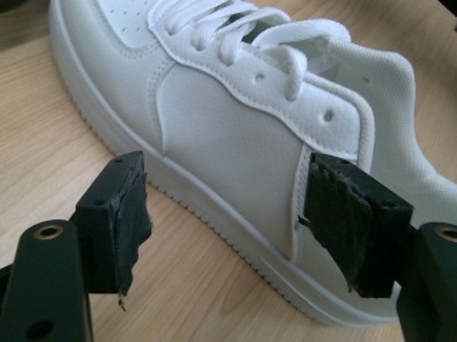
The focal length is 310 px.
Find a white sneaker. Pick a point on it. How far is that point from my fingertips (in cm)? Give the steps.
Where the fingertips would meet: at (223, 176), depth: about 11.2 cm
White sneaker: at (226, 89), depth: about 13.3 cm
Forward = object depth - fingertip depth = 13.3 - 11.2 = 2.1 cm
Right of the fingertips: about 0.3 cm
Down from the fingertips: about -3.7 cm
Straight-line distance = sqrt(forward^2 + right^2 + down^2) = sqrt(2.1^2 + 0.3^2 + (-3.7)^2) = 4.3 cm
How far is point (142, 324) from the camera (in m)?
0.153
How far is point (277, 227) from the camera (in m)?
0.143
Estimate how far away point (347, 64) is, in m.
0.138
